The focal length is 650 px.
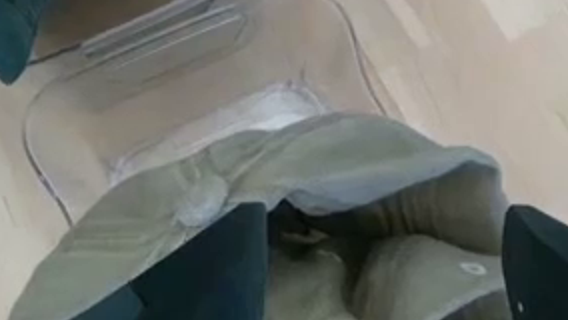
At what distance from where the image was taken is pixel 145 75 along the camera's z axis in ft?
1.415

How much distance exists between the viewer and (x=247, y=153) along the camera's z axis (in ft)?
0.733

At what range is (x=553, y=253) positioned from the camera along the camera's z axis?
0.084 meters

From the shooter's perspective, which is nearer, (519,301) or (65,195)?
(519,301)

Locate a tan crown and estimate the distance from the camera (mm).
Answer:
[351,203], 215 mm

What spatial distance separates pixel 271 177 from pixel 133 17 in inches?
10.56

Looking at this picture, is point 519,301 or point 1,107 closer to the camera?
point 519,301

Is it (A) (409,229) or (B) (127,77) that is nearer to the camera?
(A) (409,229)

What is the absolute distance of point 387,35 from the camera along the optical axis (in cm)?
43.9

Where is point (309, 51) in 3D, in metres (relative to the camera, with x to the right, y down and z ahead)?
(0.018, -0.074, 0.436)

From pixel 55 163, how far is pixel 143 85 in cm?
7.3

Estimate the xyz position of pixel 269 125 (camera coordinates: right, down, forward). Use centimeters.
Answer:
(-0.9, -2.3, 42.4)

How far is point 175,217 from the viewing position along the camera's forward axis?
21.6 centimetres

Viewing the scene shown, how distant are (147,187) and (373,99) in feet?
0.759

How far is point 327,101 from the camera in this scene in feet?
1.402

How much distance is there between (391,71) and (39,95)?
230 millimetres

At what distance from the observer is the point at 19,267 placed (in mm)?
402

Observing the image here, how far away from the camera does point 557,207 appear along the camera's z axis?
16.11 inches
